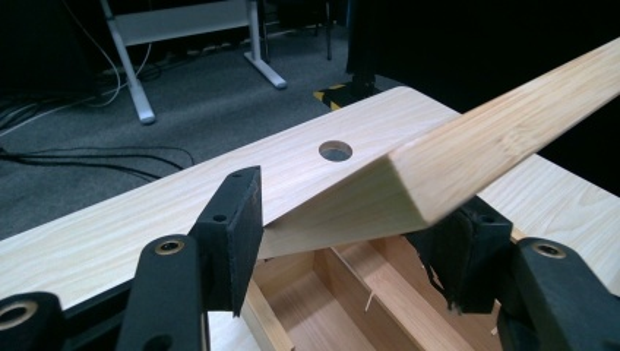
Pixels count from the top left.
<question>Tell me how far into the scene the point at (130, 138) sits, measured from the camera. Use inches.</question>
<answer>60.8 in</answer>
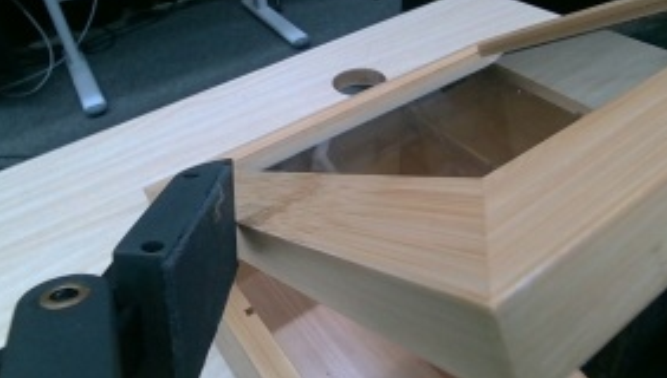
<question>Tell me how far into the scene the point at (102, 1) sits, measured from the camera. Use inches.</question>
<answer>89.0 in</answer>
